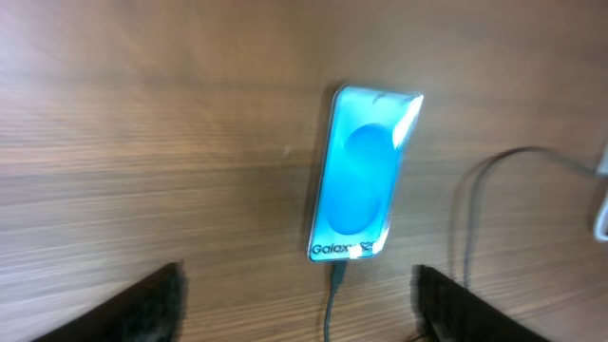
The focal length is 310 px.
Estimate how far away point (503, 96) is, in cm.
28.6
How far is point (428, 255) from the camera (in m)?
0.321
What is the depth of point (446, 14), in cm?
23.6
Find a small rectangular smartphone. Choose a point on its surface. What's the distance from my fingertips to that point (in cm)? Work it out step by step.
Where the fingertips would meet: pixel (301, 280), depth ≈ 9.5 cm
Small rectangular smartphone: pixel (374, 114), depth ≈ 23.3 cm
Ahead = object depth - fingertip depth = 23.3 - 9.5 = 13.8 cm
Right of the fingertips ≈ 5.4 cm
Down from the fingertips ≈ -7.7 cm
Straight-line distance = sqrt(ahead^2 + right^2 + down^2) = sqrt(13.8^2 + 5.4^2 + (-7.7)^2) = 16.7 cm
